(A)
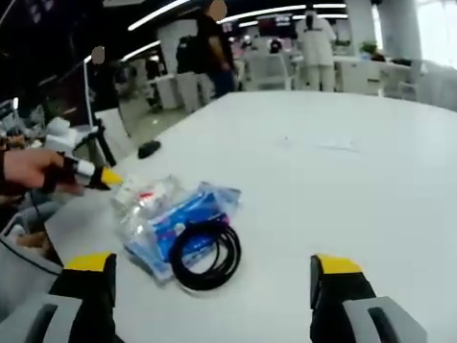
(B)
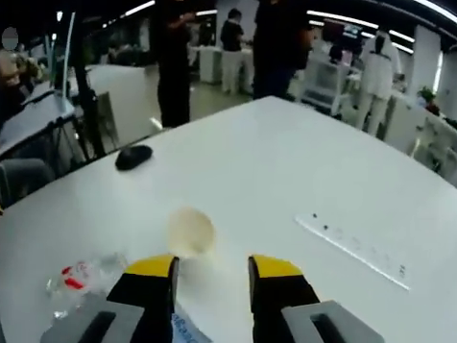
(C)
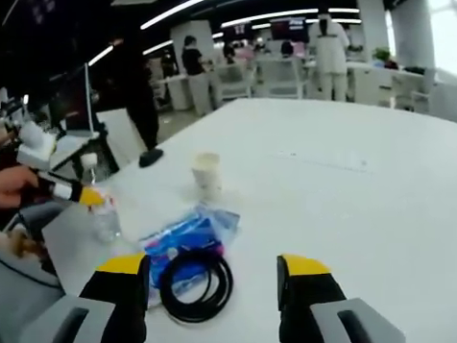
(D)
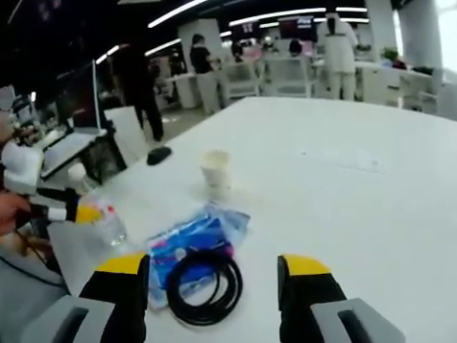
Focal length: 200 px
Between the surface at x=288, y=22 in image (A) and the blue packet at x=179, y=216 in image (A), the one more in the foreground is the blue packet at x=179, y=216 in image (A).
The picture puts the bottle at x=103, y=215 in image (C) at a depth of 32.4 centimetres.
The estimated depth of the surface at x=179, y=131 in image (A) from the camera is 79.4 centimetres.
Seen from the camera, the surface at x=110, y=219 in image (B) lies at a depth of 32.5 centimetres.
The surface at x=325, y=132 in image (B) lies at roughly 67.7 centimetres from the camera.
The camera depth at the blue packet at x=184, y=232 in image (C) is 32.3 centimetres.
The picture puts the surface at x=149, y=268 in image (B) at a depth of 8.6 centimetres.
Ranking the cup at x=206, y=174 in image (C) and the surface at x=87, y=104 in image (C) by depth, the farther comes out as the surface at x=87, y=104 in image (C).
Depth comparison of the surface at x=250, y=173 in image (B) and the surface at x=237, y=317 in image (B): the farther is the surface at x=250, y=173 in image (B).
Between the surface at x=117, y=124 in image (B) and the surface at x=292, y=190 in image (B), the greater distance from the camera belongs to the surface at x=117, y=124 in image (B).
